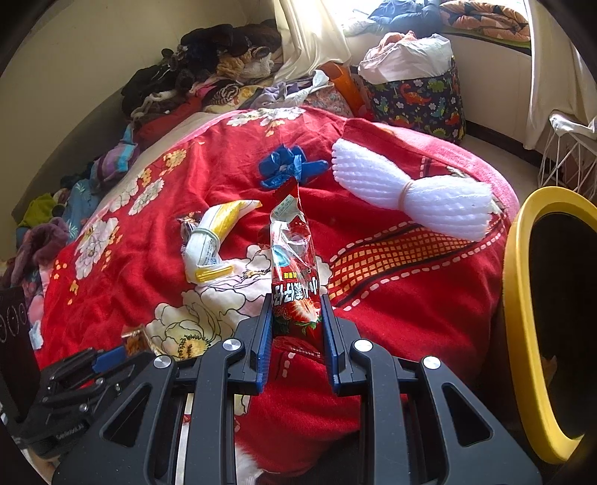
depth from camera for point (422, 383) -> 58 mm
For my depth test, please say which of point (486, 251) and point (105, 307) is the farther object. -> point (105, 307)
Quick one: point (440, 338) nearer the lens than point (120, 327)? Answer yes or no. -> yes
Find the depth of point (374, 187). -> 180 mm
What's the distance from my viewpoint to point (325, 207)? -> 214 mm
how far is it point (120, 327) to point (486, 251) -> 384 mm
